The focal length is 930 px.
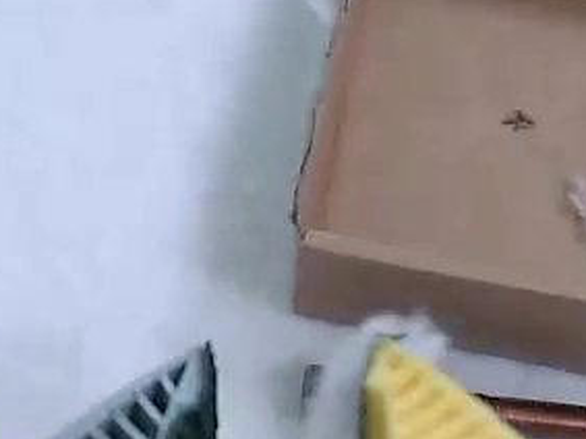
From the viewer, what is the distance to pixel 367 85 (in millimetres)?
309

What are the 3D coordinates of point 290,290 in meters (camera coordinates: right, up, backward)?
(-0.001, -0.020, -0.263)

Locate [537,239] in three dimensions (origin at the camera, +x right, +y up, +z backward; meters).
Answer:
(0.072, -0.006, -0.278)

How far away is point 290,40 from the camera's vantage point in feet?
1.053

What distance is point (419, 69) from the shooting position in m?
0.315

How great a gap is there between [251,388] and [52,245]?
7.2 cm

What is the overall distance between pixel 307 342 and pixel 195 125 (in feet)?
0.273

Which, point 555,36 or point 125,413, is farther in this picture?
point 555,36

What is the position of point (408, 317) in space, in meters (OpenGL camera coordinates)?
(0.030, -0.026, -0.247)

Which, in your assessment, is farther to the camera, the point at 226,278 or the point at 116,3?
the point at 116,3

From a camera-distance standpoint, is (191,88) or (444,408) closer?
(444,408)

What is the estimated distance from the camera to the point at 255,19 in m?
0.326

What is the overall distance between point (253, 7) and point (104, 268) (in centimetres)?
11.7

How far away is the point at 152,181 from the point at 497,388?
116 mm

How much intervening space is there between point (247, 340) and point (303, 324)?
0.054ft

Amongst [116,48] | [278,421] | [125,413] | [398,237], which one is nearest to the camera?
[125,413]

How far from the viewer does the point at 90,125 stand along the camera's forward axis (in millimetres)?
293

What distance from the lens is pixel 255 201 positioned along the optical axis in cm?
28.0

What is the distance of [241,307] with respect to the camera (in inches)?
10.20

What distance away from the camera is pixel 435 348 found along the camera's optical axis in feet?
0.837

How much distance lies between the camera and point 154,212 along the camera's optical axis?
0.275 metres

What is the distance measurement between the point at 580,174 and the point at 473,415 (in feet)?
0.643

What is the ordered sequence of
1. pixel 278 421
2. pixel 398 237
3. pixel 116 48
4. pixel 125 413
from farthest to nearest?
pixel 116 48 > pixel 398 237 > pixel 278 421 > pixel 125 413
